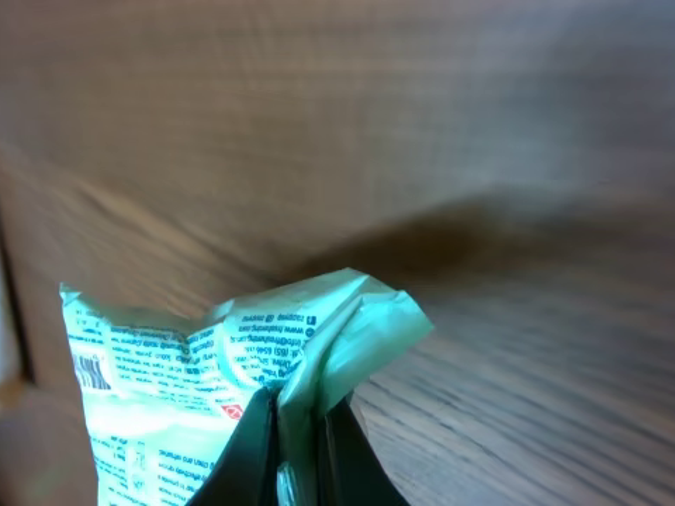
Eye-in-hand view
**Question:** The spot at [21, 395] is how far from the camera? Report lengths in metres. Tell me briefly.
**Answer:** Roughly 0.331 metres.

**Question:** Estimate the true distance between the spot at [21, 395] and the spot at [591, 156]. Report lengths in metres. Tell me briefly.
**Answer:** ~0.396 metres

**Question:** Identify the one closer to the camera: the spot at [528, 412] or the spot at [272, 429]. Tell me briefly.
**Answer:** The spot at [272, 429], I think.

